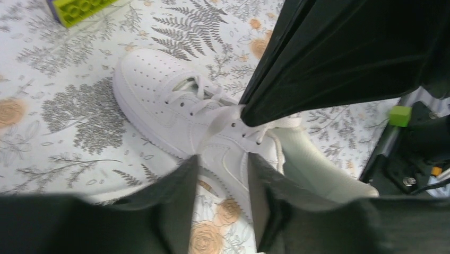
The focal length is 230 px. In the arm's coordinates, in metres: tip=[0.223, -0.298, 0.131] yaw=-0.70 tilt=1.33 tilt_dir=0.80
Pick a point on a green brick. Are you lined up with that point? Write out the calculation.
Green brick: pixel (74, 10)
Where the gripper would land if it went straight down: (192, 190)
Error right in the picture ≈ -0.163 m
Error up in the picture ≈ 0.199 m
Picture right, in the arm's axes = (cos(yaw), sin(yaw)) = (cos(-0.70), sin(-0.70)) = (0.765, -0.644)
Picture up, in the arm's axes = (-sin(yaw), cos(yaw)) = (0.644, 0.765)
Move = error right × picture right + error up × picture up = -0.163 × (0.765, -0.644) + 0.199 × (0.644, 0.765) = (0.003, 0.257) m
Target = tip + move = (0.223, -0.298) + (0.003, 0.257) = (0.226, -0.041) m
Length of the move = √(0.003² + 0.257²) = 0.257 m
Lined up (within 0.02 m)? 0.257 ≥ 0.02, so no
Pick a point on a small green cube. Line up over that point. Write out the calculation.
Small green cube: pixel (400, 111)
Where the gripper would land if it went straight down: (192, 190)
Error right in the picture ≈ 0.346 m
Error up in the picture ≈ 0.149 m
Picture right, in the arm's axes = (cos(yaw), sin(yaw)) = (cos(-0.70), sin(-0.70)) = (0.765, -0.644)
Picture up, in the arm's axes = (-sin(yaw), cos(yaw)) = (0.644, 0.765)
Move = error right × picture right + error up × picture up = 0.346 × (0.765, -0.644) + 0.149 × (0.644, 0.765) = (0.361, -0.109) m
Target = tip + move = (0.223, -0.298) + (0.361, -0.109) = (0.584, -0.407) m
Length of the move = √(0.361² + (-0.109)²) = 0.377 m
Lined up to begin with (within 0.02 m)? 0.377 ≥ 0.02, so no
